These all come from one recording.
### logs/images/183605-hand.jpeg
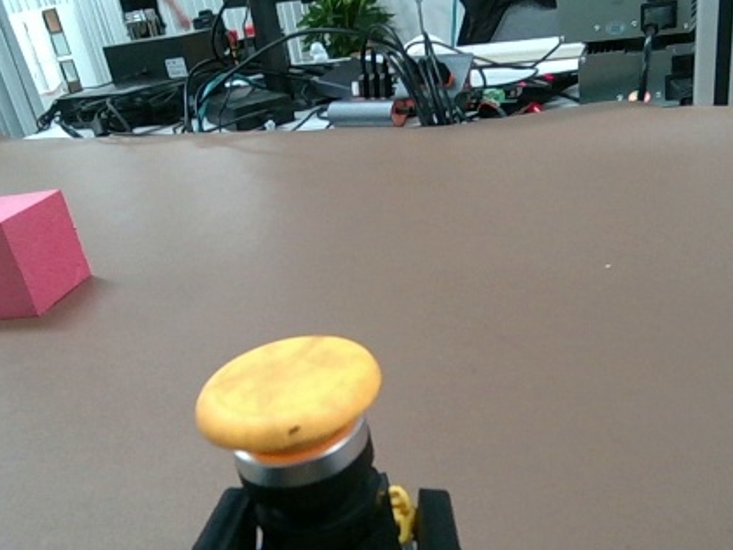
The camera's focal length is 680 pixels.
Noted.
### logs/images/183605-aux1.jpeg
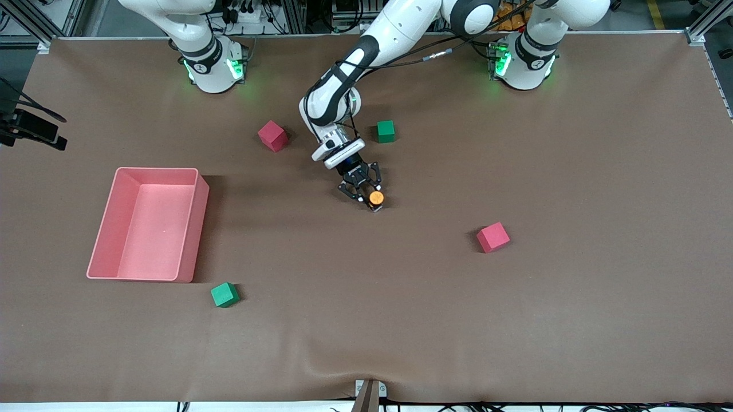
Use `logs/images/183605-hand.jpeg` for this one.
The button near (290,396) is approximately 4 cm in width.
